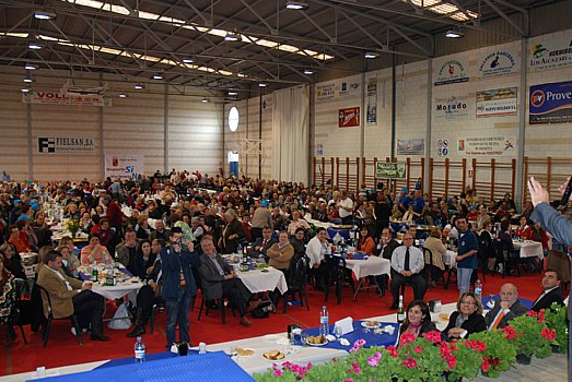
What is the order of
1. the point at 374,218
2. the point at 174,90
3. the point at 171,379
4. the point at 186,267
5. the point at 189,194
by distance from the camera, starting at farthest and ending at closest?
the point at 174,90 > the point at 189,194 > the point at 374,218 > the point at 186,267 > the point at 171,379

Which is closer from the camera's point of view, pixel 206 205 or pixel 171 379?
pixel 171 379

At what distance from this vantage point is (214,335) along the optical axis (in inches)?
295

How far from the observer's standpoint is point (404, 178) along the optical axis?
19801 mm

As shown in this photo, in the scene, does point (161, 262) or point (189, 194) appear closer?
point (161, 262)

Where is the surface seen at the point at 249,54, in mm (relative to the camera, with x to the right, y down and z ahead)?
(-1491, -5701, 23834)

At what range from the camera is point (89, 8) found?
744 inches

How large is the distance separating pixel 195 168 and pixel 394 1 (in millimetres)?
20037

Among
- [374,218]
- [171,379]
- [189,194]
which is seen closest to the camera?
[171,379]

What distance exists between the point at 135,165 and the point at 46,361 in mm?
25305

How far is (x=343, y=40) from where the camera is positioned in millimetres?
20874

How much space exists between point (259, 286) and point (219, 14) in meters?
12.0

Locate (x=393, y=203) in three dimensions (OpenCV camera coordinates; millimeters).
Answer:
(3339, 392, 17602)

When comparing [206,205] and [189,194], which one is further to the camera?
[189,194]

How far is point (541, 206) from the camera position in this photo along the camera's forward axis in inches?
90.2

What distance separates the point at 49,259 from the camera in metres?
7.05

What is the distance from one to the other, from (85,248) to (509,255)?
771cm

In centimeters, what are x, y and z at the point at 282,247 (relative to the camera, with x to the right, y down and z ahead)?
(-5, 88, 886)

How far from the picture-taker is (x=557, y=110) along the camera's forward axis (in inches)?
572

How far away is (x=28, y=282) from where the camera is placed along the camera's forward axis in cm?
819

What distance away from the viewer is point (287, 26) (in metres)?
19.0

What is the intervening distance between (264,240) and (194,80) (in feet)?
75.2

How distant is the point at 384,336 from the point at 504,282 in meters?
6.02
